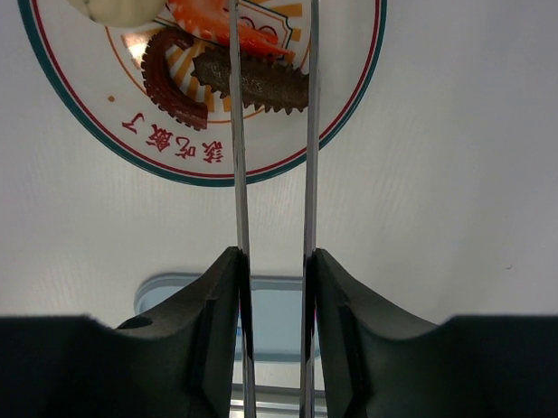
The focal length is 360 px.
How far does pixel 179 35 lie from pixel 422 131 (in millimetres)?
173

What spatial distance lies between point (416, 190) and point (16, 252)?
327 millimetres

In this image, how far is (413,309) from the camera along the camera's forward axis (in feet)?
1.085

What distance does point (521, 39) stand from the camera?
0.731 ft

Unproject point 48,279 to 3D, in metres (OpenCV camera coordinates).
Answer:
(-0.199, 0.061, 0.304)

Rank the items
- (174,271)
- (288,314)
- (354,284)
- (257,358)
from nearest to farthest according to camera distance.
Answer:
(354,284), (174,271), (288,314), (257,358)

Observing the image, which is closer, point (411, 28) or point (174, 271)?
point (411, 28)

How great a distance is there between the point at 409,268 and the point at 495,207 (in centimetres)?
8.5

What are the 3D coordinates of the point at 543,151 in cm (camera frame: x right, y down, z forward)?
(19.6, -4.3, 25.9)

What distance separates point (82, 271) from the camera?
301mm

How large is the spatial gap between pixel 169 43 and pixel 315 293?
0.169 meters

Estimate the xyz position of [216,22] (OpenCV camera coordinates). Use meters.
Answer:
(-0.036, -0.107, 0.202)

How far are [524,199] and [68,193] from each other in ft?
1.166

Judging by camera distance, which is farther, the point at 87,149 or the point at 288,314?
the point at 288,314

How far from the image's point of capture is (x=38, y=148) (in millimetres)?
249

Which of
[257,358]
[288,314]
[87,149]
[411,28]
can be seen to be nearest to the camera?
[411,28]

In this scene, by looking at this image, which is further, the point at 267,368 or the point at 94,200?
the point at 267,368

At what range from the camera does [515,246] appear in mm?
299

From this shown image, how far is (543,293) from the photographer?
0.325 m

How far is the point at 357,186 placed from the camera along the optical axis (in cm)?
26.9

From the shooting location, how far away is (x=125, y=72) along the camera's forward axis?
0.222m

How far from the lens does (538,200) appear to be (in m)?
0.279

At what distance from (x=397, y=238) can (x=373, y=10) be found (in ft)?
0.567
